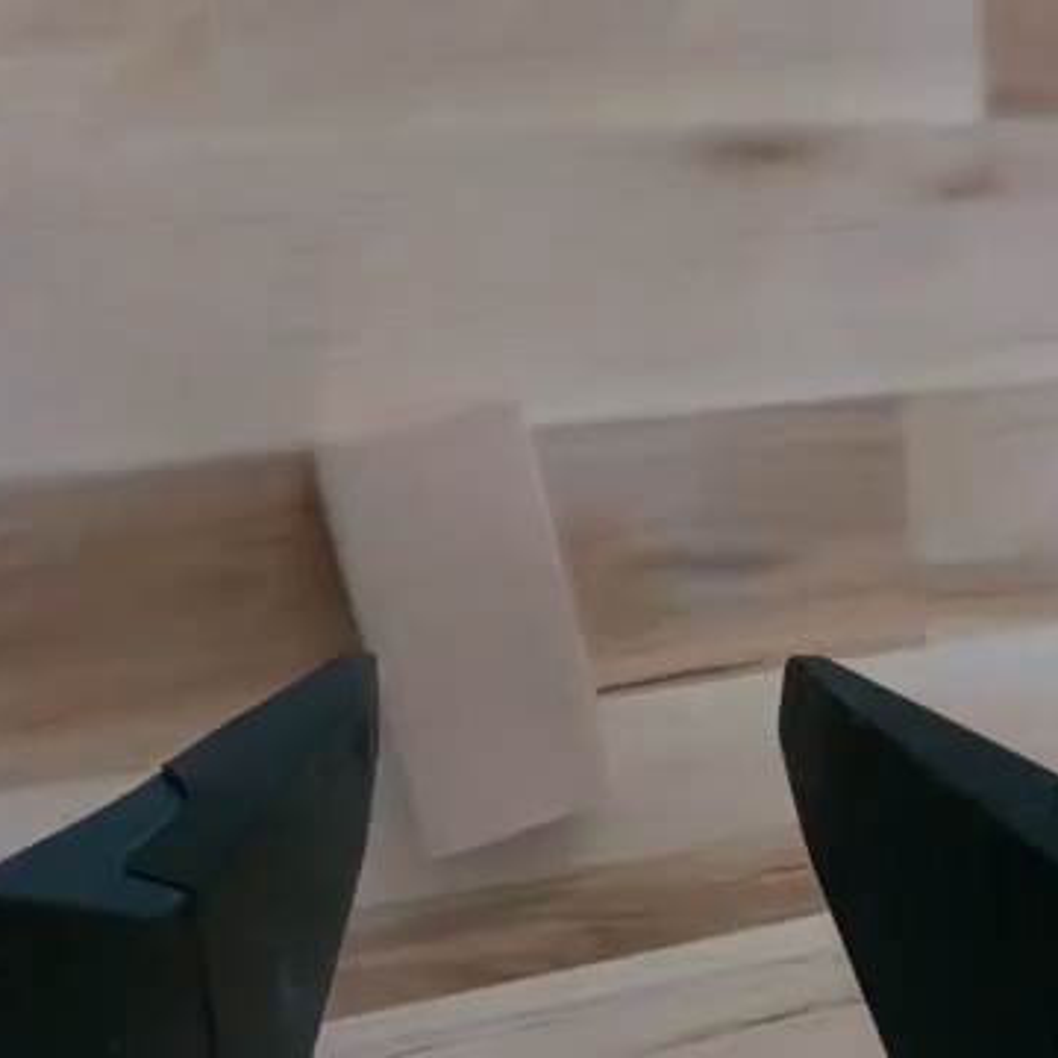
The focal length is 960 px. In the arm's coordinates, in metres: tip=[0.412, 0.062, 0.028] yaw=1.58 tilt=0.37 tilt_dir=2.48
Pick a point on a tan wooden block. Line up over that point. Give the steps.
Tan wooden block: pixel (456, 624)
Spot straight below the gripper: (526, 655)
Error right in the image: about -0.011 m
Error up in the image: about 0.005 m
Image right, in the arm's axes = (cos(yaw), sin(yaw)) = (cos(1.58), sin(1.58)) = (-0.009, 1.000)
Image up, in the arm's axes = (-sin(yaw), cos(yaw)) = (-1.000, -0.009)
Move = error right * image right + error up * image up = -0.011 * (-0.009, 1.000) + 0.005 * (-1.000, -0.009) = (-0.005, -0.011) m
Goal = tip + move = (0.412, 0.062) + (-0.005, -0.011) = (0.407, 0.051) m
Length of the move = sqrt((-0.005)^2 + (-0.011)^2) = 0.012 m
Lined up to begin with (within 0.02 m)? 0.012 < 0.02, so yes
